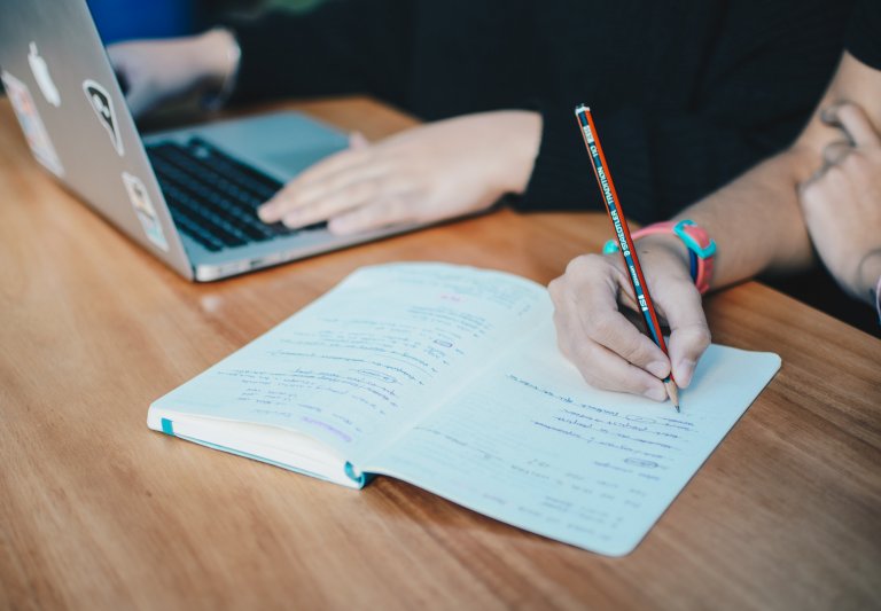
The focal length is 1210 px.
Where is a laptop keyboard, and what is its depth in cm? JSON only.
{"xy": [213, 195], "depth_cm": 78.7}
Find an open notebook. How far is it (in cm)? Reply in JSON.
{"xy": [460, 406], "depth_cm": 57.1}
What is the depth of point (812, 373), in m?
0.604
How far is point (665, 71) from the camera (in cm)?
88.2
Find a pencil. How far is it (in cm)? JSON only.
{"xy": [623, 237], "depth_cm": 57.5}
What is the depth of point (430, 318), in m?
0.632
